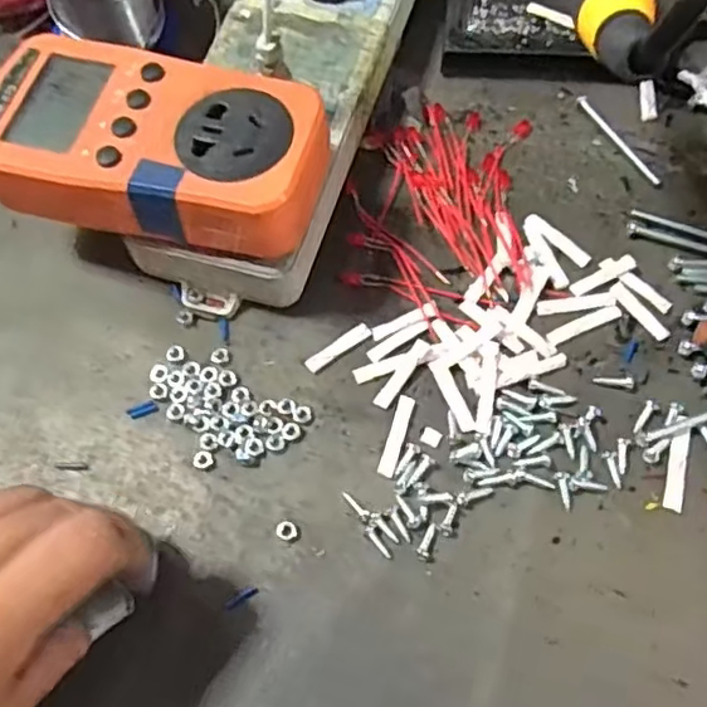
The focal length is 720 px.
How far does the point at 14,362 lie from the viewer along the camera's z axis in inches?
11.50

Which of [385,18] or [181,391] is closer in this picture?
[181,391]

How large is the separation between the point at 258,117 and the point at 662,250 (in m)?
0.174

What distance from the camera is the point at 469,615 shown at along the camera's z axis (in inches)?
9.58

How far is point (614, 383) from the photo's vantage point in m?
0.279

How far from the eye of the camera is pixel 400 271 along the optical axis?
0.984ft

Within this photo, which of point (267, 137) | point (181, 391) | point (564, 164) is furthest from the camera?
point (564, 164)

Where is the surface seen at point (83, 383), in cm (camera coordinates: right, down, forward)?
(-10.8, 1.2, 28.6)

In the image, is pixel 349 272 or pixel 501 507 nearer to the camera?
pixel 501 507

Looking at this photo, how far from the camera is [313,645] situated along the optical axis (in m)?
0.242

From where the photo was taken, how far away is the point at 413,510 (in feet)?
0.843

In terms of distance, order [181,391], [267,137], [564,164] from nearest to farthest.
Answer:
1. [267,137]
2. [181,391]
3. [564,164]

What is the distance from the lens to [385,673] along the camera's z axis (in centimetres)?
23.8

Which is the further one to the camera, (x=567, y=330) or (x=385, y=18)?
(x=385, y=18)

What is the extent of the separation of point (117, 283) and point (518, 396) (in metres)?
0.174

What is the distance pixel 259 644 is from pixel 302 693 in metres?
0.021

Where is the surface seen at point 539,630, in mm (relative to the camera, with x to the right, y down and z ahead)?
(63, 94, 241)

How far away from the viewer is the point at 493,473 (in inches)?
10.37

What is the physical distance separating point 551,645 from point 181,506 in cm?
13.9

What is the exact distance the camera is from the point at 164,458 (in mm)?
273

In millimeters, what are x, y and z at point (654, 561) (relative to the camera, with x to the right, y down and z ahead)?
(105, 73, 250)

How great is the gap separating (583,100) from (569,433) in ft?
0.544

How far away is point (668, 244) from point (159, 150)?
20.8 centimetres
